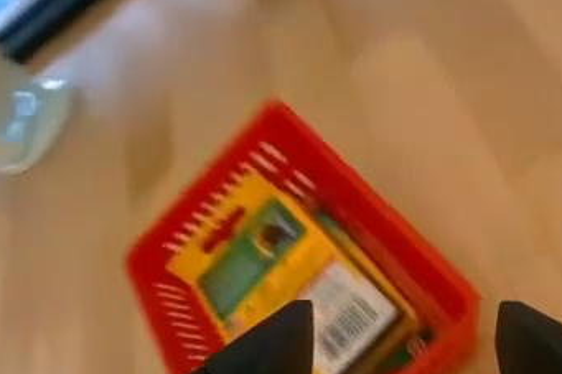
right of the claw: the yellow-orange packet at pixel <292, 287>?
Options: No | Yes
No
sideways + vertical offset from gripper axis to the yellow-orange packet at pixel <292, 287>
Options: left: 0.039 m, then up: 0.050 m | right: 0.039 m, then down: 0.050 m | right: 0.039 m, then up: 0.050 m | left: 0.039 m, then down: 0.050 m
left: 0.039 m, then down: 0.050 m
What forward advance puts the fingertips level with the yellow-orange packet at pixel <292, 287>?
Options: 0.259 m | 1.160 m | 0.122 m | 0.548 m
0.122 m
